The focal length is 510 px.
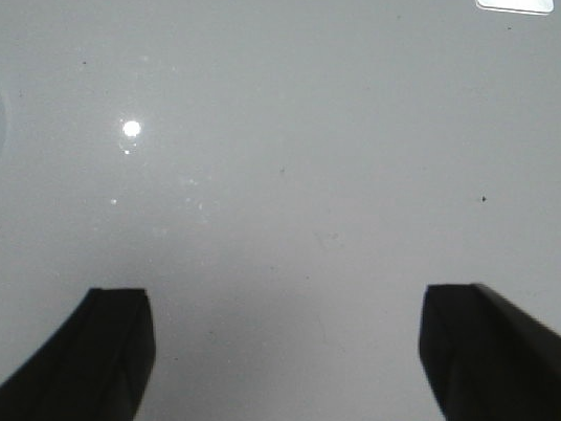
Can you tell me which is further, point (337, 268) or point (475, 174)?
point (475, 174)

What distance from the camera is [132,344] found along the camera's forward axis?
0.321ft

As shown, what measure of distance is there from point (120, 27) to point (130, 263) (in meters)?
0.206

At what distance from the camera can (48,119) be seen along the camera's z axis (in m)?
0.386

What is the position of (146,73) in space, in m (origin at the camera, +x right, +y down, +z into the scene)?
(-0.108, -0.110, 0.410)

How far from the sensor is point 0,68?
1.316 feet

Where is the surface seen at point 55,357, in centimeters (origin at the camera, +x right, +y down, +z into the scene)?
(-3.8, 2.5, 8.9)

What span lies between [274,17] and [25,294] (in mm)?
294

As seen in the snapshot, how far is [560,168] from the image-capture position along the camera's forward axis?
406 mm

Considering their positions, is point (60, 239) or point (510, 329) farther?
point (60, 239)

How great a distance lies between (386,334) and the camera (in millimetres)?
344

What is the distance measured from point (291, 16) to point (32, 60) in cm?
21.6

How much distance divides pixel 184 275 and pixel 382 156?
0.570 feet

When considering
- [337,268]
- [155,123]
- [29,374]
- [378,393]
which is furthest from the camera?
[155,123]

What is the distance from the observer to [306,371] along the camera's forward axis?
33.1 cm

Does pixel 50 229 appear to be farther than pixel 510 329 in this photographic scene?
Yes

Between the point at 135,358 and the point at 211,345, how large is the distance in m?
0.240

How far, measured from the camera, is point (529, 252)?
37.5 cm

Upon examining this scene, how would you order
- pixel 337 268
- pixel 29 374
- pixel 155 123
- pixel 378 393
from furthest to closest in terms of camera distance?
pixel 155 123 > pixel 337 268 > pixel 378 393 > pixel 29 374

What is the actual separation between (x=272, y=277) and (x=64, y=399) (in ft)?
0.899

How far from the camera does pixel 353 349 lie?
13.32 inches

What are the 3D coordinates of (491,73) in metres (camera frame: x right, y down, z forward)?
(0.179, -0.116, 0.438)

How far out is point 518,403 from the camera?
0.082 meters
